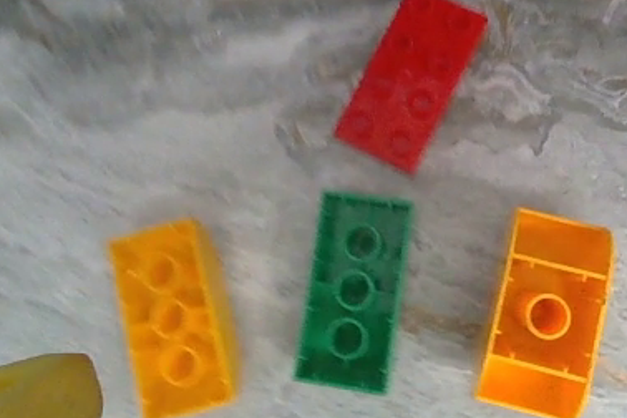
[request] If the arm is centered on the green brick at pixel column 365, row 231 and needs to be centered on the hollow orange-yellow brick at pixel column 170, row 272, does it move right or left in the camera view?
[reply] left
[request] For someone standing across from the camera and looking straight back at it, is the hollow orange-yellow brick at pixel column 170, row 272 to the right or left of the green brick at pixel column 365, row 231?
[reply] right
